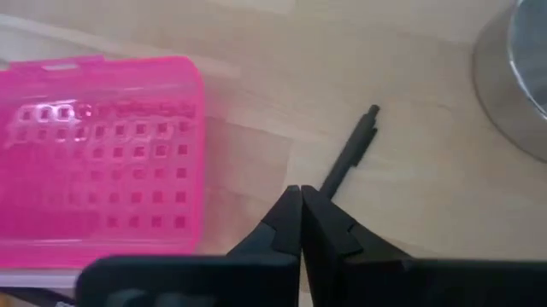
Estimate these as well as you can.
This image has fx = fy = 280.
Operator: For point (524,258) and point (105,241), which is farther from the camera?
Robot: point (105,241)
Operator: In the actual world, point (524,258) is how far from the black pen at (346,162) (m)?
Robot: around 0.12m
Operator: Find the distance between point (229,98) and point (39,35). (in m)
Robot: around 0.19m
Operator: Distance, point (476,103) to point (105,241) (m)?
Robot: around 0.27m
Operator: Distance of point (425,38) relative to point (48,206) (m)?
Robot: around 0.30m
